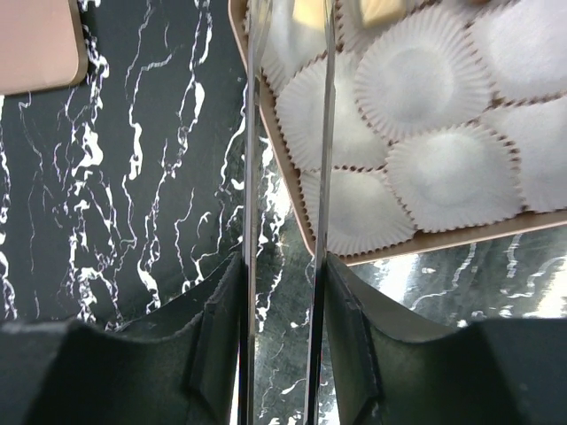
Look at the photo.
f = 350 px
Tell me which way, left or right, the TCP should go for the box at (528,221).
Right
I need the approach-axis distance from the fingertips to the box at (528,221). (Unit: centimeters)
3.8 centimeters
